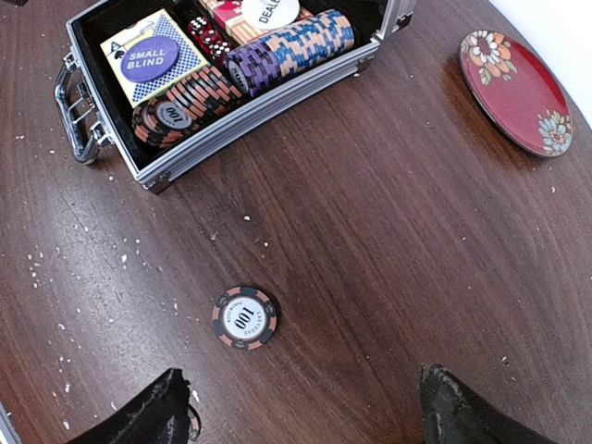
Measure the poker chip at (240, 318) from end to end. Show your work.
Actual span ≈ 4.0 cm
Edges: (213, 318), (277, 318)
Span in pixels = 277 - 213 = 64 px
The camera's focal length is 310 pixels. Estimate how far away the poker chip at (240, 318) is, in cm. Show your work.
Distance = focal length · actual span / span in pixels = 310 · 4.0 / 64 = 19.4 cm
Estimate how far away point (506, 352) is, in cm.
20.0
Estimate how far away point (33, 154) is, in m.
0.200
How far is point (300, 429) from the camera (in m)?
0.176
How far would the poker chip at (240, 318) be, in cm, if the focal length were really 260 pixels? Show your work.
Distance = focal length · actual span / span in pixels = 260 · 4.0 / 64 = 16.2 cm
